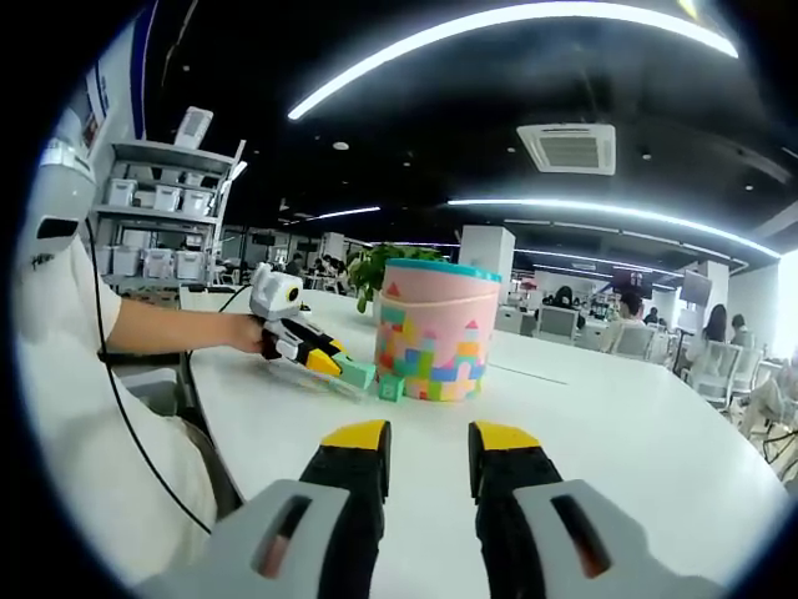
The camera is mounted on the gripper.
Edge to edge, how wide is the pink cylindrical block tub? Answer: 17.3 cm
